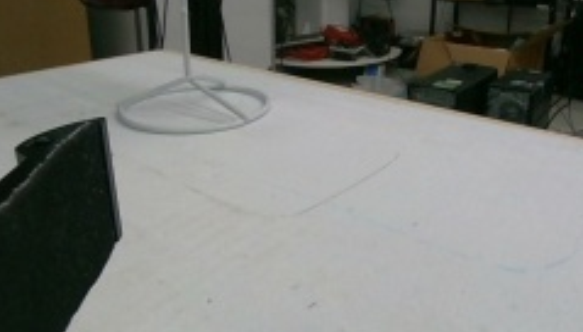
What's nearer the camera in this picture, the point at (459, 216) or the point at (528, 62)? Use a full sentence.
In this photo, of the point at (459, 216) and the point at (528, 62), the one closer to the camera is the point at (459, 216).
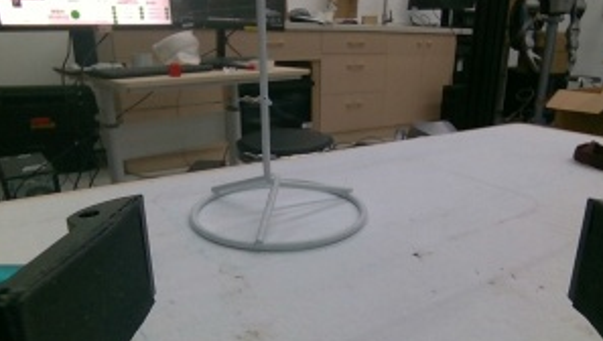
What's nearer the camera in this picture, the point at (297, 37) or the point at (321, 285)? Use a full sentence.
In this photo, of the point at (297, 37) and the point at (321, 285), the one closer to the camera is the point at (321, 285).
